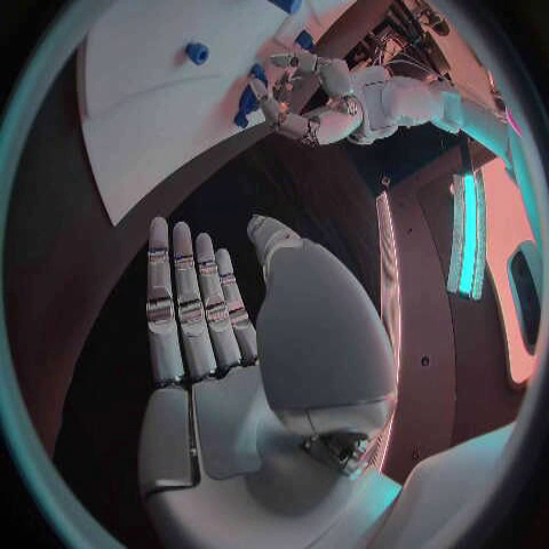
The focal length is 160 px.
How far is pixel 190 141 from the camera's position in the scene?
16.1 cm

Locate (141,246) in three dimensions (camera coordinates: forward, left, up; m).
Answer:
(0.210, 0.226, 0.038)

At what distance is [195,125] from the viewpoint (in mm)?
145

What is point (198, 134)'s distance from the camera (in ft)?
0.542

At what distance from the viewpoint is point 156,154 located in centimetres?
12.1

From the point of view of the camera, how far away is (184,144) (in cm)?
15.6

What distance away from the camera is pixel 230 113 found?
0.192 meters

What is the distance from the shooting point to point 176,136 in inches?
5.20

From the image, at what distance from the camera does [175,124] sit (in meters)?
0.116

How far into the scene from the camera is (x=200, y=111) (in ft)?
0.444
